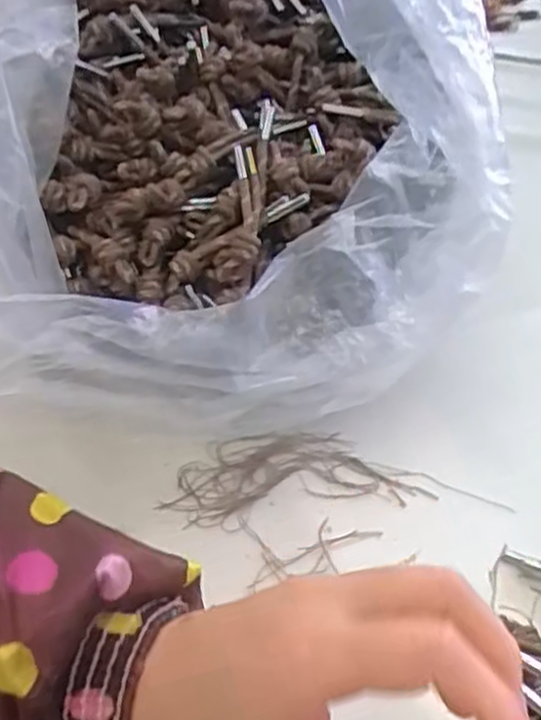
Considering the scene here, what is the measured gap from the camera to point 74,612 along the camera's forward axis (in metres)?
0.234

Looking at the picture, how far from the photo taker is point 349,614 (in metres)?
0.216

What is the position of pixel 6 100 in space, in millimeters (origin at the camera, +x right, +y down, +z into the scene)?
(-125, -118, 377)

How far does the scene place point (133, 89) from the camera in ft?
1.603

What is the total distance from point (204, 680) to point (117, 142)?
1.149 feet

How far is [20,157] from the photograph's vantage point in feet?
1.240

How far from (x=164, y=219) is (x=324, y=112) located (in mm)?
119

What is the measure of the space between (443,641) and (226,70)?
0.395 m

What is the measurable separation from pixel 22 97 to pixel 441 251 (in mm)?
229

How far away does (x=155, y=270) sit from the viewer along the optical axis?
450 millimetres

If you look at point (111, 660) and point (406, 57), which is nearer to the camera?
point (111, 660)

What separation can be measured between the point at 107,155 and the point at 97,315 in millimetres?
176

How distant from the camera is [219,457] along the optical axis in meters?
0.445

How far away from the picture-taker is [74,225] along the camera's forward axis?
18.07 inches

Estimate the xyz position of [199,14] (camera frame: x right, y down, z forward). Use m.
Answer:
(-0.048, -0.221, 0.541)

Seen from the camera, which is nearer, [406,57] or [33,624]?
[33,624]

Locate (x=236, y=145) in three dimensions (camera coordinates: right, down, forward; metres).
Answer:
(-0.020, -0.117, 0.459)

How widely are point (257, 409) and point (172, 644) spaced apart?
17.7 centimetres

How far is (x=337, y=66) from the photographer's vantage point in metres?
0.517

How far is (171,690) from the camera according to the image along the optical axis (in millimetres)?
224
